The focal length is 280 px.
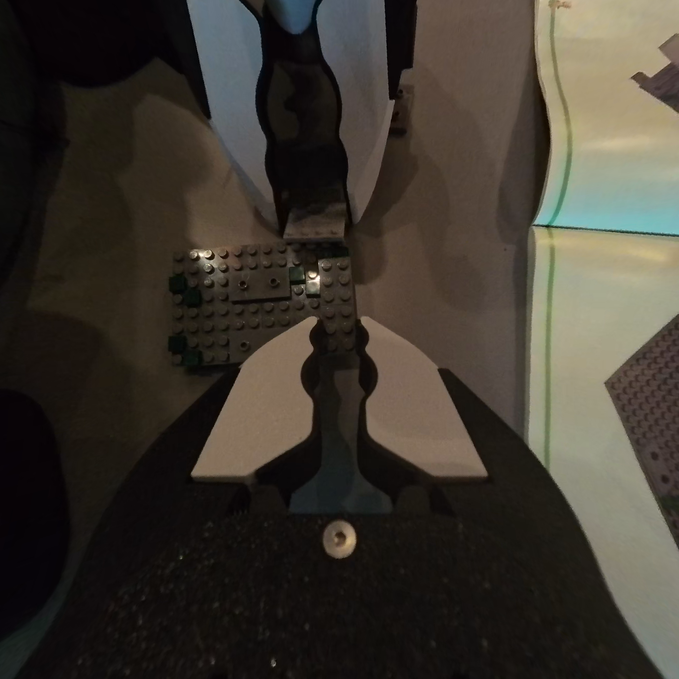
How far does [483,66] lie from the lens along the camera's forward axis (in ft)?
0.591

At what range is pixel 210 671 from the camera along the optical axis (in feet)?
0.120

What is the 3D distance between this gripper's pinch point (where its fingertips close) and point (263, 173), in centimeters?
8.2

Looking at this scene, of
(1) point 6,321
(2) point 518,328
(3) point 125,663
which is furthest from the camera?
(1) point 6,321

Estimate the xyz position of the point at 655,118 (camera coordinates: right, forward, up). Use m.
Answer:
(0.161, 0.145, 0.112)

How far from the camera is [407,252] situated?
16.1 centimetres

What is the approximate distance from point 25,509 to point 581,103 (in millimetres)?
351

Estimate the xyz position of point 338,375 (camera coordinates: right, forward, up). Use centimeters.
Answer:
(0.0, 15.1, -1.9)

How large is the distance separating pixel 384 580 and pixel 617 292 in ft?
0.581

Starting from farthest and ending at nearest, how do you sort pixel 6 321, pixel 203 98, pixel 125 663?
1. pixel 6 321
2. pixel 203 98
3. pixel 125 663

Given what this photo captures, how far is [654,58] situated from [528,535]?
0.274m

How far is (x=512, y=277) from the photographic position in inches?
6.05

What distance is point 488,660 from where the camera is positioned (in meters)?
0.038

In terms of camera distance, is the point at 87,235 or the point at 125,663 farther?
the point at 87,235

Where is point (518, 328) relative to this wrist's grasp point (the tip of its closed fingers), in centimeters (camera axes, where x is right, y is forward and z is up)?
(9.3, 0.4, -0.3)

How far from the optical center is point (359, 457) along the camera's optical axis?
78mm

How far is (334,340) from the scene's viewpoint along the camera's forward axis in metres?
0.146

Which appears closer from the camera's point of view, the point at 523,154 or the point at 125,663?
the point at 125,663

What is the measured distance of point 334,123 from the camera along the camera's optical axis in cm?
18.1

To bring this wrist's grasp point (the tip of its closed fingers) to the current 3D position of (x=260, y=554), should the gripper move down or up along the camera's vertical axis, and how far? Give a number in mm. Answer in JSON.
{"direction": "down", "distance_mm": 44}

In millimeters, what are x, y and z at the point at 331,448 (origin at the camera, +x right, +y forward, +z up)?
(-4, 144, -55)

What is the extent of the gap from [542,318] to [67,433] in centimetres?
25.9

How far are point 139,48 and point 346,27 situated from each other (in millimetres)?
182

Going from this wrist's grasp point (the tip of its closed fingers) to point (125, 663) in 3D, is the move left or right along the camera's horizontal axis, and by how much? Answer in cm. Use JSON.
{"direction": "left", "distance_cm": 2.8}

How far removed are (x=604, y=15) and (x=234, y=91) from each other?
0.238m

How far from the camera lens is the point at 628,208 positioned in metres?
0.143

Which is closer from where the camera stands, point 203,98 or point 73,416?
point 203,98
